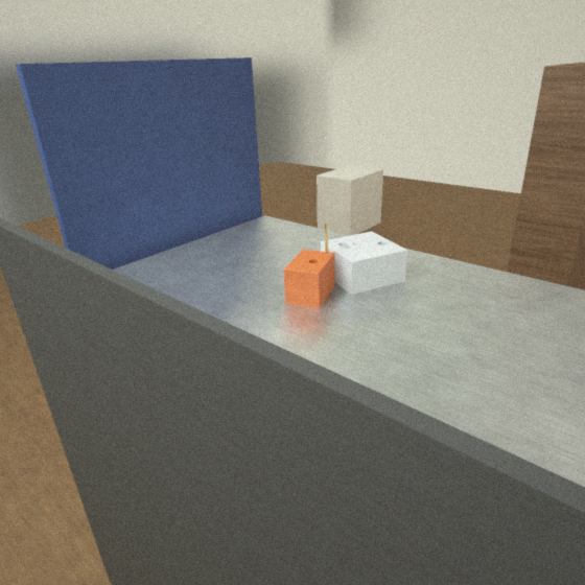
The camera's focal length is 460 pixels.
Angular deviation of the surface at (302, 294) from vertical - 0 deg
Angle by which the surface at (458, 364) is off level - 0 deg
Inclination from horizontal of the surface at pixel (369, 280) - 90 deg
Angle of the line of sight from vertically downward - 64 deg
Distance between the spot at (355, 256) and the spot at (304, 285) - 13 centimetres
